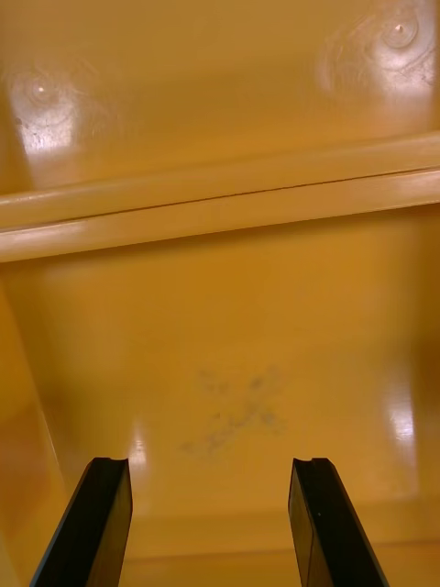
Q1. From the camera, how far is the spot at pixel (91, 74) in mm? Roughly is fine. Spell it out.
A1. Two hundred ten millimetres.

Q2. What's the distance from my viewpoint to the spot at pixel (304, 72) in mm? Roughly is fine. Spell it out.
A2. Two hundred six millimetres.

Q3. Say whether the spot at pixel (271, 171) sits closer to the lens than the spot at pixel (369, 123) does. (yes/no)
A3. Yes.

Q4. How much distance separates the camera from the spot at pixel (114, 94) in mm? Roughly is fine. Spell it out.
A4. Two hundred twelve millimetres.

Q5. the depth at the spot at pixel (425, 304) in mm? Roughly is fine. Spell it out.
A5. Two hundred thirty-nine millimetres.

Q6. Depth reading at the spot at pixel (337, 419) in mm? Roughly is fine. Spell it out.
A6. Two hundred sixty-four millimetres.

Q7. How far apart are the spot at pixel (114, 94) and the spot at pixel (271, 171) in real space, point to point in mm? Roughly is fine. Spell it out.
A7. One hundred nineteen millimetres.

